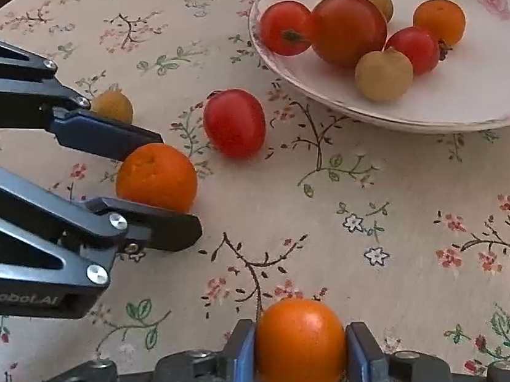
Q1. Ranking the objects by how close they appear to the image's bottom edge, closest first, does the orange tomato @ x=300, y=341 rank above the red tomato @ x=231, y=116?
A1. yes

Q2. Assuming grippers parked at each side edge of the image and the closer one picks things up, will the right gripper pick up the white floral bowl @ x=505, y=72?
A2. yes

